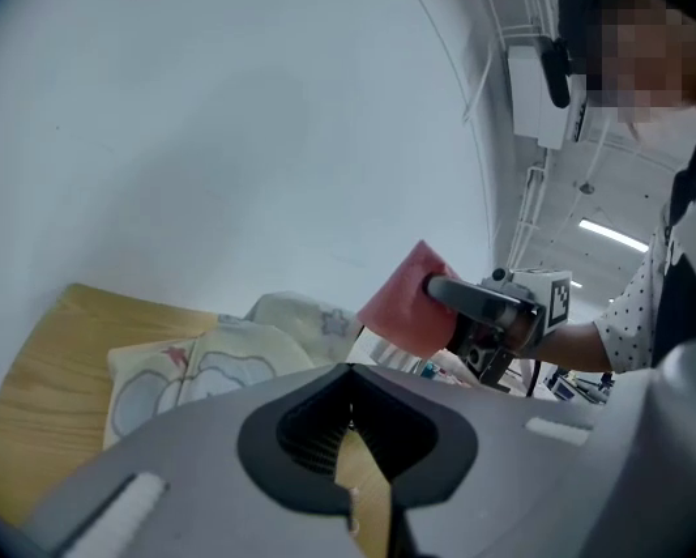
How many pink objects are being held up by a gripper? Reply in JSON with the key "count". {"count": 1}
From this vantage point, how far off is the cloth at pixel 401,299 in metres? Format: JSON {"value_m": 0.187}
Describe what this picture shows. A person on the right uses a hand-held gripper to hold up something pink, while a pale yellow patterned cloth lies on a wooden surface beside a white wall.
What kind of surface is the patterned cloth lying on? A light wooden surface
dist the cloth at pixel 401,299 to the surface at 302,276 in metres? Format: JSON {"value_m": 0.404}
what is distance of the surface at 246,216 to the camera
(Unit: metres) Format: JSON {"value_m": 0.383}
